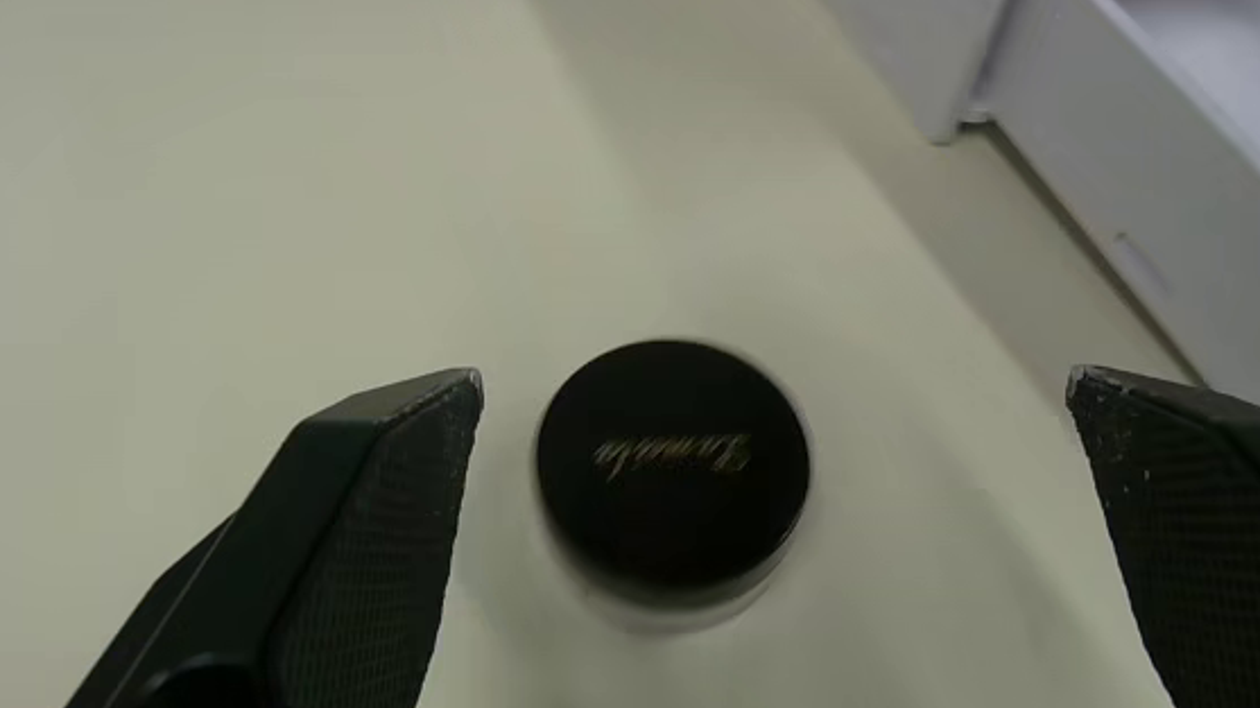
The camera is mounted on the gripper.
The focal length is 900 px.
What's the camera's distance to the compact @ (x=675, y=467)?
Close to 16.3 cm.
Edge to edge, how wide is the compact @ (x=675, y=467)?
I'd put it at 4.9 cm.
